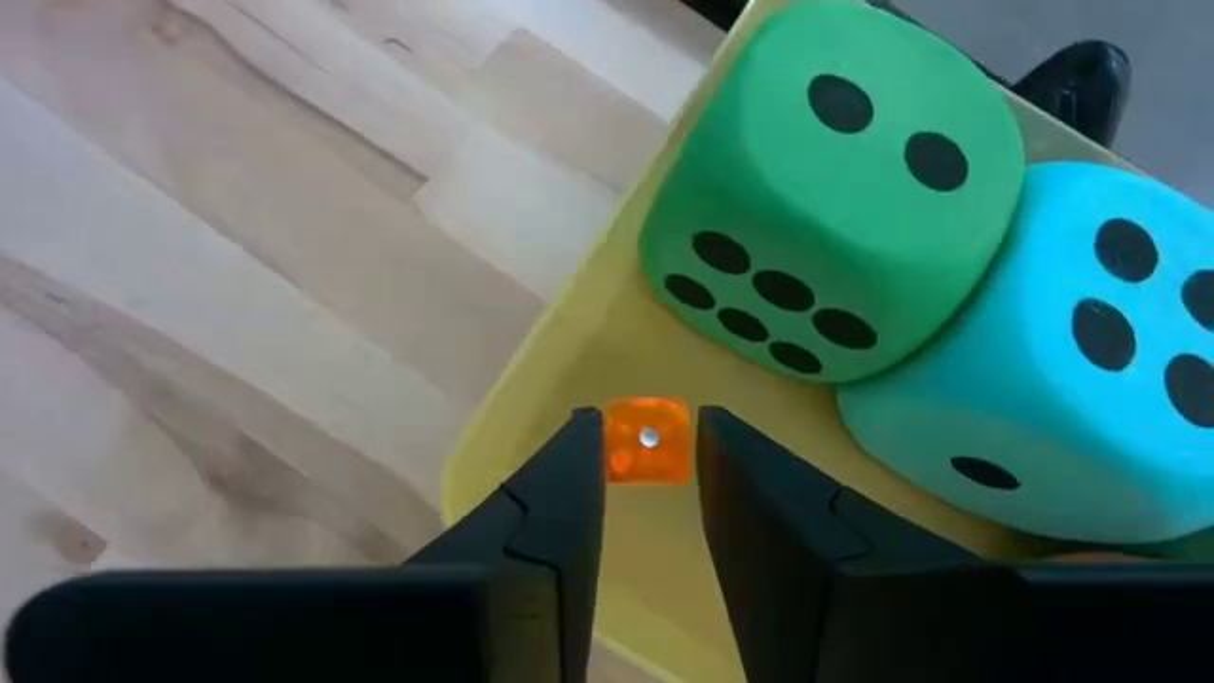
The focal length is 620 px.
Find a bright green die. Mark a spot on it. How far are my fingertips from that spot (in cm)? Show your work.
Where the fingertips would meet: pixel (663, 444), depth ≈ 10.9 cm
Bright green die: pixel (827, 221), depth ≈ 14.1 cm
Forward = object depth − fingertip depth = 14.1 − 10.9 = 3.2 cm
Right of the fingertips ≈ 4.1 cm
Down from the fingertips ≈ -4.5 cm
Total distance = √(forward² + right² + down²) = √(3.2² + 4.1² + (-4.5)²) = 6.9 cm
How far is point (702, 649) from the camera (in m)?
0.188
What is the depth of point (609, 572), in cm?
19.1
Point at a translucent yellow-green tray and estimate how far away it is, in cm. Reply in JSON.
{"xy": [609, 348], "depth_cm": 20.8}
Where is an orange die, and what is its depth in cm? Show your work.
Location: (647, 424)
Edge pixels: (648, 397), (648, 482)
Apparent span = 482 − 397 = 85 px
Real span ≈ 1.4 cm
Depth = focal length × real span ÷ apparent span = 620 × 1.4 ÷ 85 = 10.2 cm
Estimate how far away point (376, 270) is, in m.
0.205
